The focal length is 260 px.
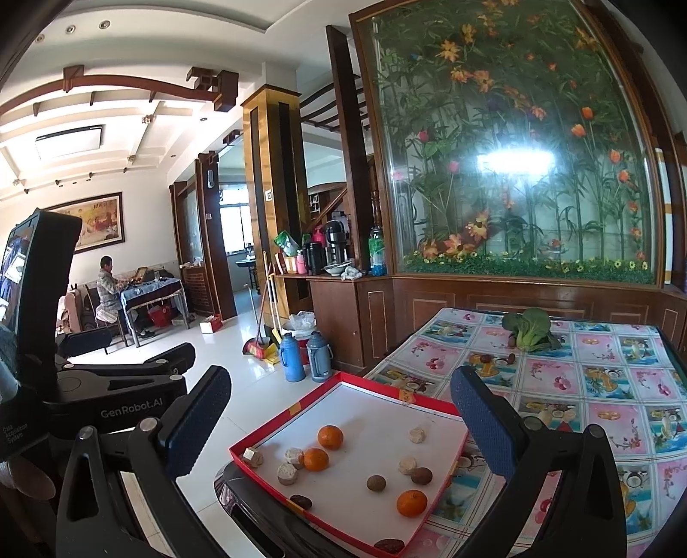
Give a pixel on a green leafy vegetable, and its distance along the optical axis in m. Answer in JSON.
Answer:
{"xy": [530, 329], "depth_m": 0.493}

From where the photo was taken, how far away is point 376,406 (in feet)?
1.367

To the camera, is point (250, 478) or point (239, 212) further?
point (239, 212)

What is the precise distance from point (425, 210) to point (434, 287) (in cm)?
47.6

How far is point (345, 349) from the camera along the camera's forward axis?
1.907 metres

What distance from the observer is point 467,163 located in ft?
4.194

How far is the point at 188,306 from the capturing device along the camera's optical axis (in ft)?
13.007

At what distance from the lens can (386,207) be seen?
162.2cm

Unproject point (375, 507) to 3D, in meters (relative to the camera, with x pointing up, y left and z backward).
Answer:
(-0.247, -0.040, -0.223)

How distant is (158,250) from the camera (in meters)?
4.083

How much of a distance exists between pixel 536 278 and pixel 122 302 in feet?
13.595

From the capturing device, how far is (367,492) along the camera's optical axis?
0.810 ft

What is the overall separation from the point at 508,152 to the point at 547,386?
52.18 inches

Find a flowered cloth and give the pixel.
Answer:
[601, 386]

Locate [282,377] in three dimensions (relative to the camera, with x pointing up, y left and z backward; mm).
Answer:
(-686, 453, -1974)

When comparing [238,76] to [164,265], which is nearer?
[238,76]

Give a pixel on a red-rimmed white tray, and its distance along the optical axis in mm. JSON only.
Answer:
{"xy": [326, 384], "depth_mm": 461}

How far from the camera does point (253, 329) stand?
3.126 m

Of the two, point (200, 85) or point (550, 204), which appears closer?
point (550, 204)

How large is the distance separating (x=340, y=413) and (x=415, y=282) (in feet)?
4.277
